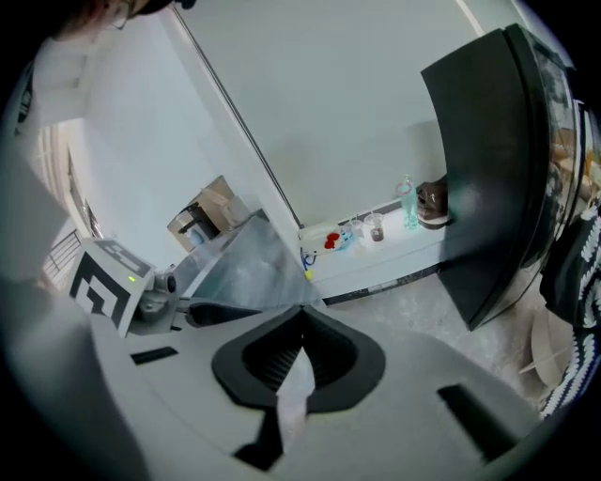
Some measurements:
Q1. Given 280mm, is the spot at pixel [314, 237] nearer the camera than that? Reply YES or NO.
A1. NO

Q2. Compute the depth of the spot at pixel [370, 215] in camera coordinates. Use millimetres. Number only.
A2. 690

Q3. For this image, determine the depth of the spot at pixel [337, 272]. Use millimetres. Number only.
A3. 762

